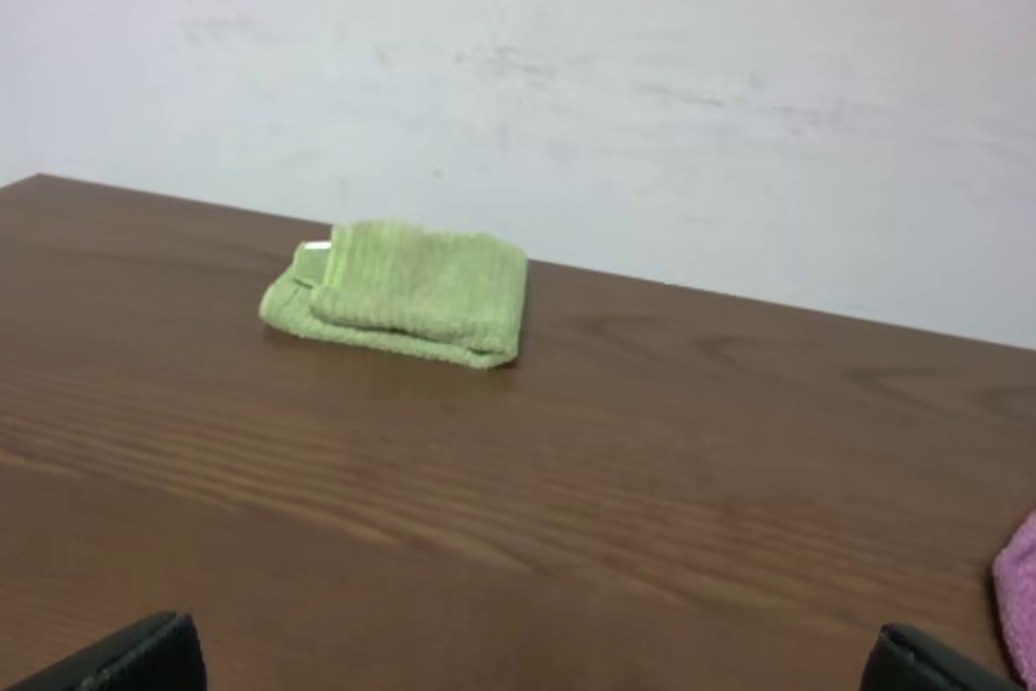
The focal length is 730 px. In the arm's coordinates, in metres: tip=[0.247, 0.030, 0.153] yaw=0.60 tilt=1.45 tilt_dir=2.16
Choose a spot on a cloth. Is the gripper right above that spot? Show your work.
Cloth: pixel (412, 289)
Where the gripper would land: below the image
Gap right in the image ≈ -0.064 m
Gap up in the image ≈ 0.382 m
Image right, in the arm's axes = (cos(yaw), sin(yaw)) = (cos(0.60), sin(0.60)) = (0.825, 0.565)
Image up, in the arm's axes = (-sin(yaw), cos(yaw)) = (-0.565, 0.825)
Move = gap right * image right + gap up * image up = -0.064 * (0.825, 0.565) + 0.382 * (-0.565, 0.825) = (-0.269, 0.279) m
Target = tip + move = (0.247, 0.030) + (-0.269, 0.279) = (-0.022, 0.309) m
Distance to move = sqrt((-0.269)^2 + 0.279^2) = 0.388 m
Lined up (within 0.02 m)? 0.388 >= 0.02, so no
